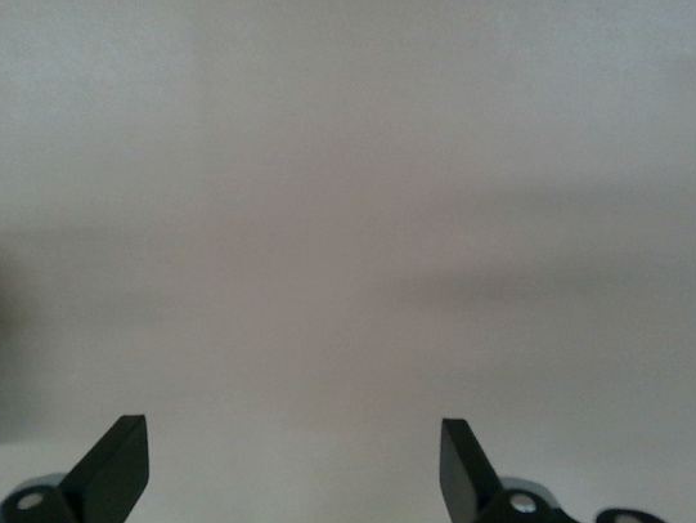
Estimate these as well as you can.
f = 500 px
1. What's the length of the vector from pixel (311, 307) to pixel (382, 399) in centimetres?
14.1
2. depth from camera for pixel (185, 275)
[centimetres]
52.7
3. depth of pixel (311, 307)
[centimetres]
54.4
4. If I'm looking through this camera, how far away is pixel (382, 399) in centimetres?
58.2
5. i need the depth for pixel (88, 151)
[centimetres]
48.4
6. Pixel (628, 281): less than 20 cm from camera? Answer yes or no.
No.
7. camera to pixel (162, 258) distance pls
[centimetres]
52.0
